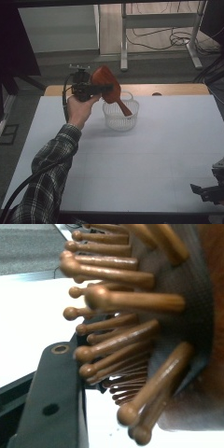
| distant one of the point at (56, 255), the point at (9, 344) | the point at (56, 255) |
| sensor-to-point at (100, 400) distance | 28 cm |
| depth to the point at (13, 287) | 34 cm |
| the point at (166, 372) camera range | 6 cm |
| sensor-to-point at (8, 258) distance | 130 cm |
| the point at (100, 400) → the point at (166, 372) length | 23 cm |
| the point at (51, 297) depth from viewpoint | 36 cm |
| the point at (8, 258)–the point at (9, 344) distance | 122 cm |
